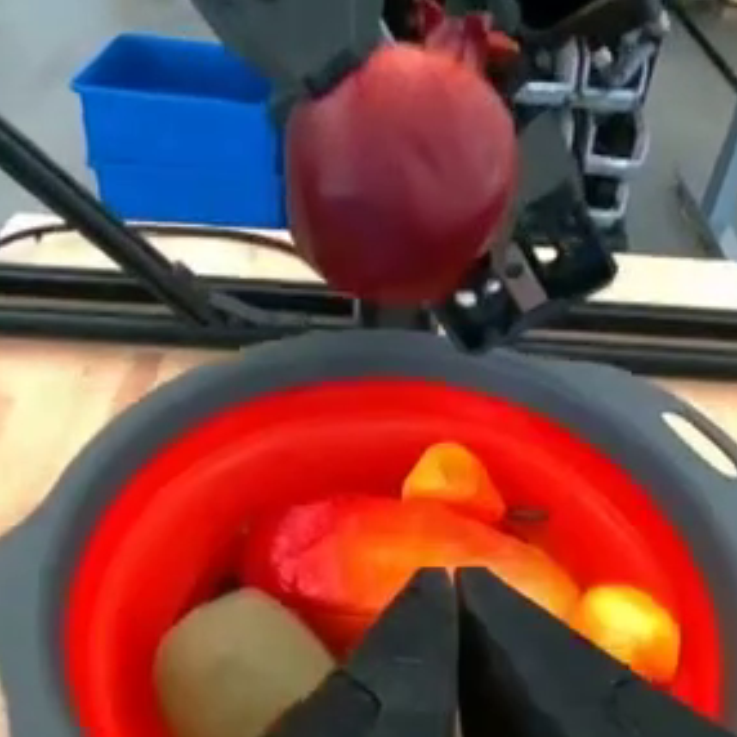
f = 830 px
the dark red pomegranate is the destination; in depth from the camera, the small orange ball goes closer
Looking at the image, the small orange ball is positioned relative to the dark red pomegranate in this vertical direction: down.
